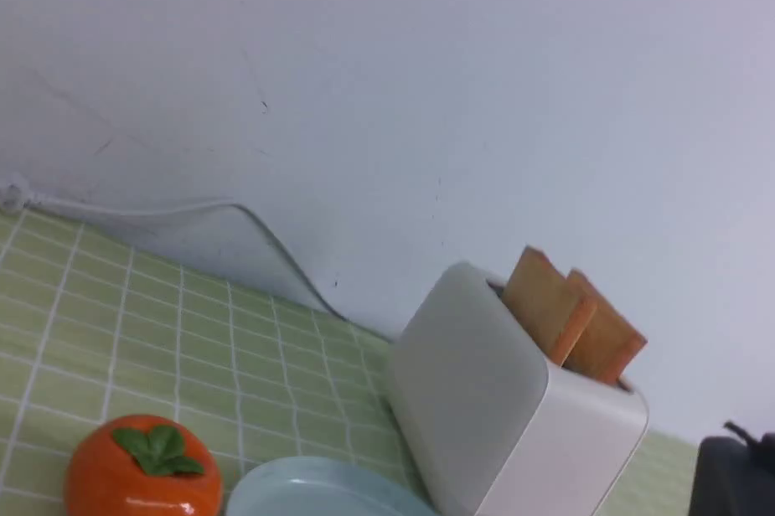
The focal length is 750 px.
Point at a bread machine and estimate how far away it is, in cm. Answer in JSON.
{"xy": [499, 406], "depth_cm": 56.5}
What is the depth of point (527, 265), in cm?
66.0
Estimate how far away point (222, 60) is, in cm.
72.6
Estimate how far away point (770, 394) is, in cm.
117.0
